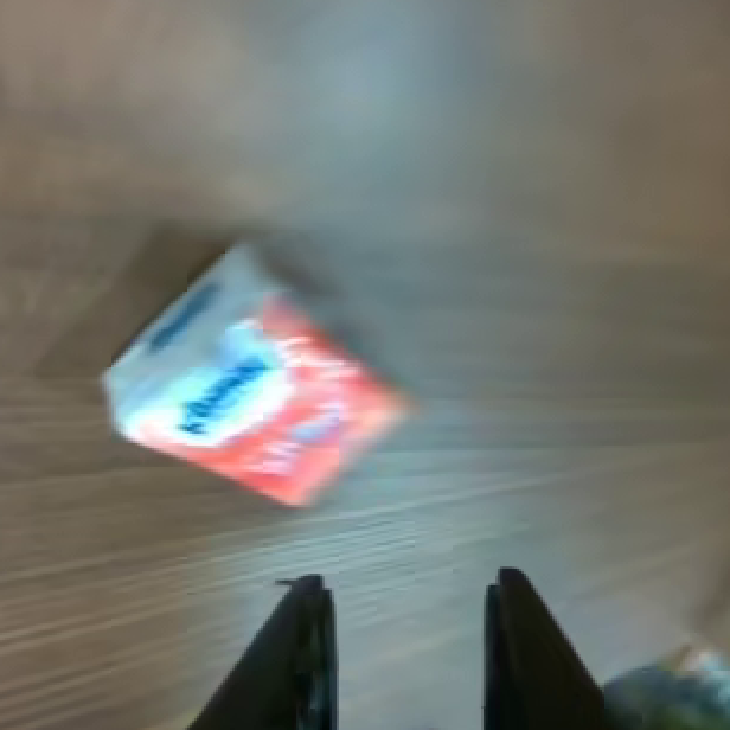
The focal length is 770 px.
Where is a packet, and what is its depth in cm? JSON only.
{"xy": [238, 394], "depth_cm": 19.2}
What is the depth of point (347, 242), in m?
0.230
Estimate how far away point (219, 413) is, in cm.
19.3
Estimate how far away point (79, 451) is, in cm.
21.6
